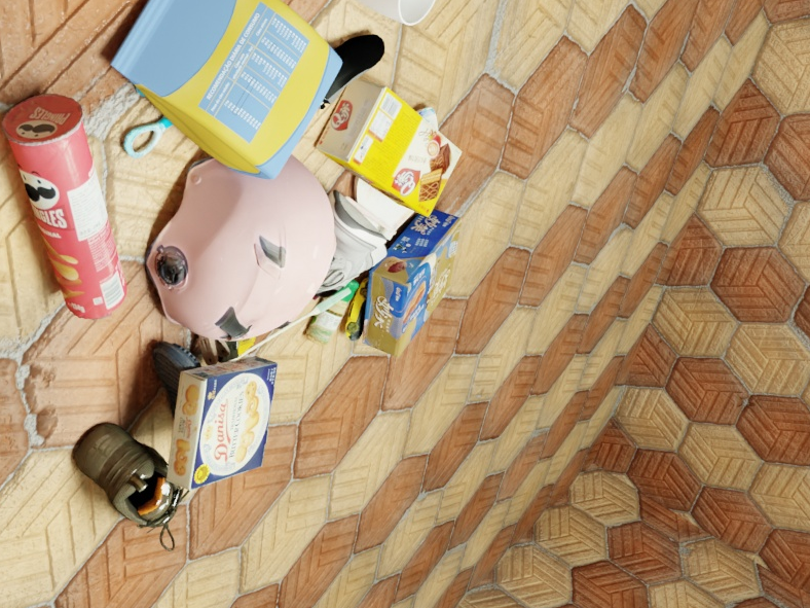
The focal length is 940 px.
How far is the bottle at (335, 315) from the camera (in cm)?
143.5
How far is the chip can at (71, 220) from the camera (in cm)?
91.9
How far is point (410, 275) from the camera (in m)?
1.486
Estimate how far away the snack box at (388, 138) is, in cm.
129.0
